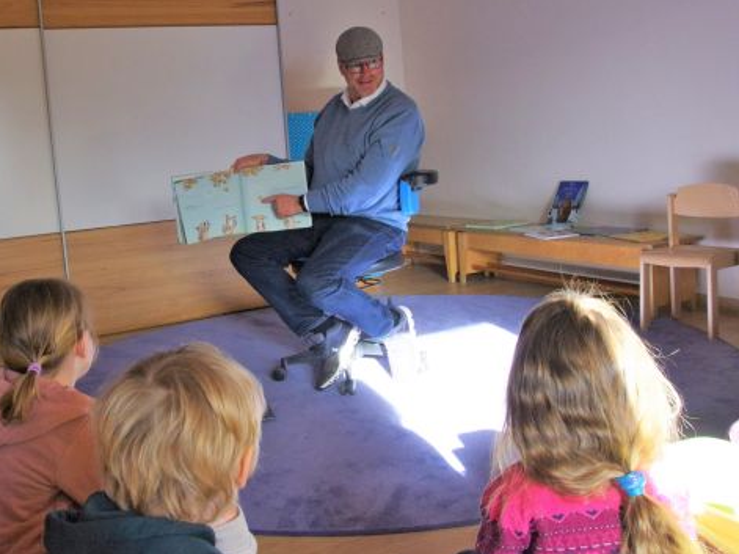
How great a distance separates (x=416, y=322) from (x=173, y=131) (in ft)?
5.40

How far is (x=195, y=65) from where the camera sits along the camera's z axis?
4.95 meters

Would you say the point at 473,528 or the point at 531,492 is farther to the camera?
the point at 473,528

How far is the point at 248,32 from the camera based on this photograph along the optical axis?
5063 mm

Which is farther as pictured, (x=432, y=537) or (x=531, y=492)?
(x=432, y=537)

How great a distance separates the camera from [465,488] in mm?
2611

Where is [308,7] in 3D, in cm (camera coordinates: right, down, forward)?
(-42, -185, 638)

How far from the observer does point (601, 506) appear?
1260mm

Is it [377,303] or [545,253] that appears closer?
[377,303]

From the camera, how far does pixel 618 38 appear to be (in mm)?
5005

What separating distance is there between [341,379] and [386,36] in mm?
3705

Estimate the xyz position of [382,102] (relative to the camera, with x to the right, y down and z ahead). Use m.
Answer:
(0.05, -0.69, 3.70)

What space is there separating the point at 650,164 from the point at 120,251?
286cm

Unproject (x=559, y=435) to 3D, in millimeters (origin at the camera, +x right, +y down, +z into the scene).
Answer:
(259, 217, 1272)

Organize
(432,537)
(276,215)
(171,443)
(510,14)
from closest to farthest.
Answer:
(171,443) < (432,537) < (276,215) < (510,14)

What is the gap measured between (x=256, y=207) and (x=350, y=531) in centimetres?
160

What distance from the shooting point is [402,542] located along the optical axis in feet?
7.69

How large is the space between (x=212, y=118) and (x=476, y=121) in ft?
6.32

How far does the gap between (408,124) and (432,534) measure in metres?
1.79

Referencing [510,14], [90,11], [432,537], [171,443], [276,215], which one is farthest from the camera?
[510,14]

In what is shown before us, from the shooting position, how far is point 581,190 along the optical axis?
5.36m

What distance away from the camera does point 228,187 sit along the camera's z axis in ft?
12.0

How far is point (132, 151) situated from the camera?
4.85m
